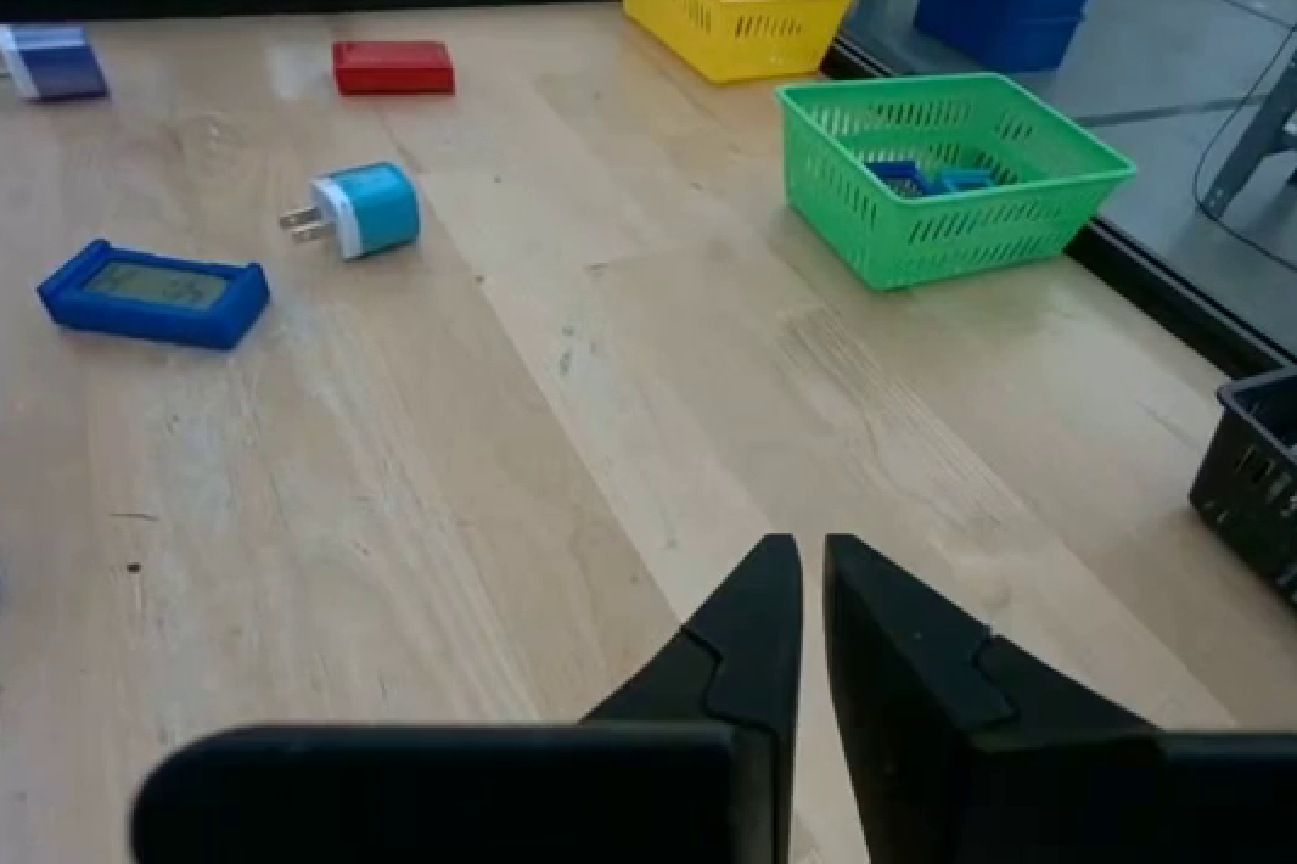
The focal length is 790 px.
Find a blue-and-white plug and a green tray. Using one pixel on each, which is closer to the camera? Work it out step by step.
Blue-and-white plug: pixel (363, 210), depth ≈ 32.1 cm
Green tray: pixel (935, 120), depth ≈ 44.2 cm
Comparison: 32.1 < 44.2
Closer: blue-and-white plug
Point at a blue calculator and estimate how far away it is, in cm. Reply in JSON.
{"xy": [125, 293], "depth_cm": 28.2}
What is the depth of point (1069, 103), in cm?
280.0
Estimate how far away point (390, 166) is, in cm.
33.4
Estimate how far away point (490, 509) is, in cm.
25.8
